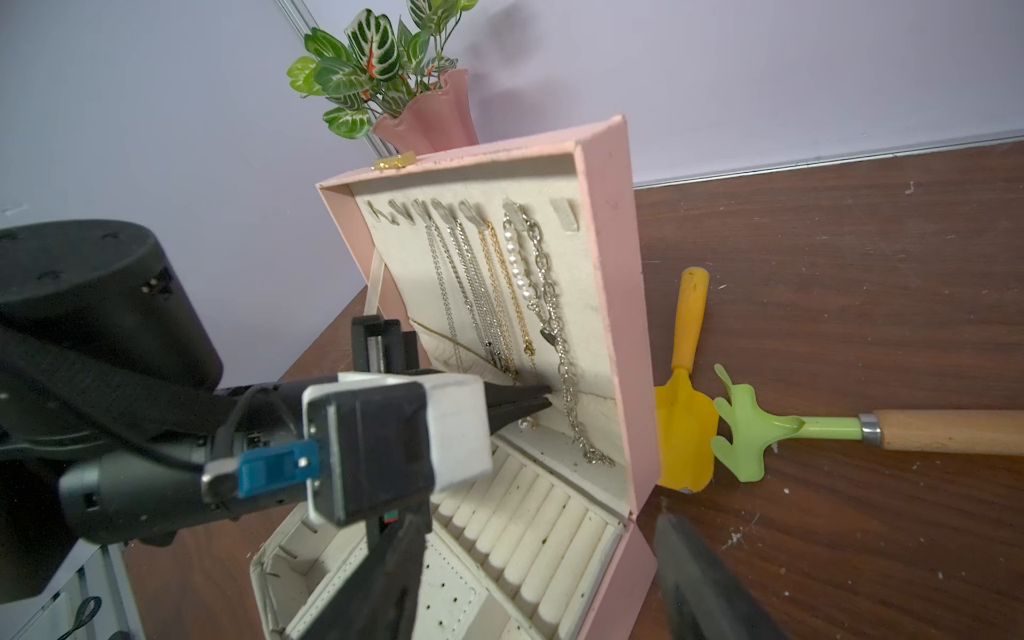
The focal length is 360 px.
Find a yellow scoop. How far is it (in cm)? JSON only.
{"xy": [688, 416], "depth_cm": 28.3}
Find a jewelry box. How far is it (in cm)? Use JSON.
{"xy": [538, 561], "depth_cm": 20.2}
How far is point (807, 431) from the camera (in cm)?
24.2
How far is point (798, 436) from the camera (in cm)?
24.5
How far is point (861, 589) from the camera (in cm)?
19.7
